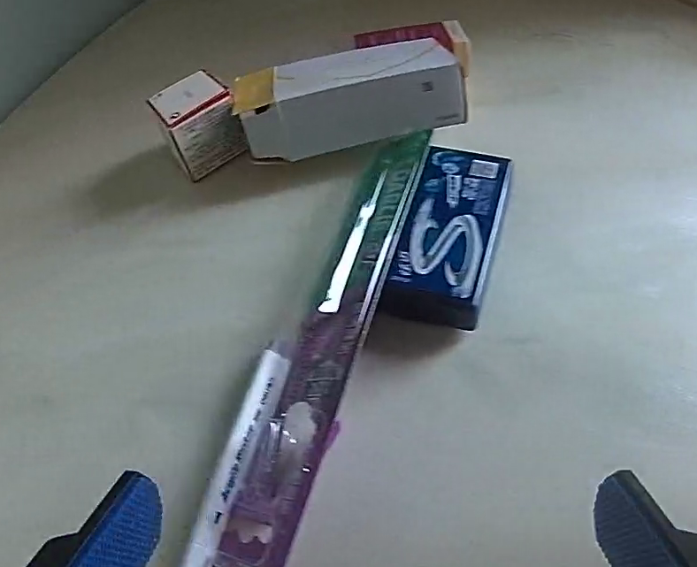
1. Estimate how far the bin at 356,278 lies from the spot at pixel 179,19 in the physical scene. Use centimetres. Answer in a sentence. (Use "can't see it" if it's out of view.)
can't see it
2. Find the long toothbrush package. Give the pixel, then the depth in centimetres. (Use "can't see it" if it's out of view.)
328,368, 21.1cm
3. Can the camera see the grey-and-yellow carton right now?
Yes.
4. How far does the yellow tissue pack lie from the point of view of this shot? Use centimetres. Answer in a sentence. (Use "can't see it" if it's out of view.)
can't see it
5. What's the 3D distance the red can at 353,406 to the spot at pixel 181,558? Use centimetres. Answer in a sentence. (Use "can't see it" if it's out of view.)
can't see it
